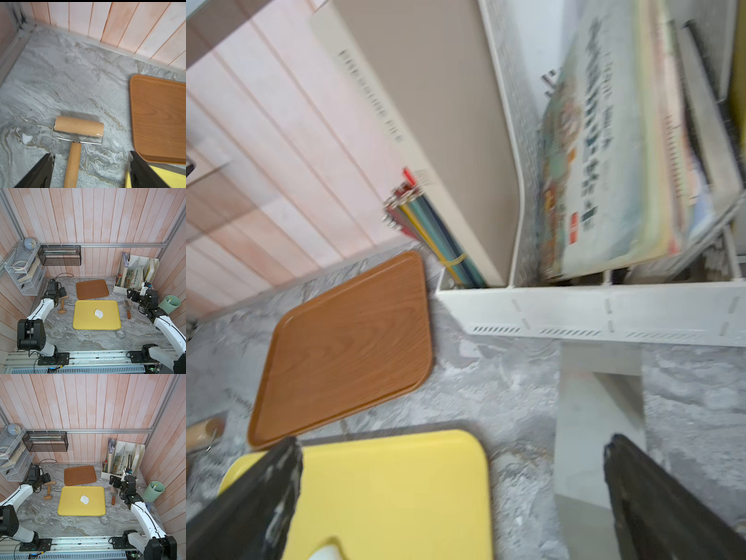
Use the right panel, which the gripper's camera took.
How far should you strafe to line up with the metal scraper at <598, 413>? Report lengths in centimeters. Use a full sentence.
Seen from the wrist camera, the metal scraper at <598, 413> is offset from the fingertips by 13.0 cm right.
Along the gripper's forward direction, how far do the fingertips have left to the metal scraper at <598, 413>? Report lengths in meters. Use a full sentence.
In the gripper's forward direction, the gap from the tips to the metal scraper at <598, 413> measures 0.146 m.
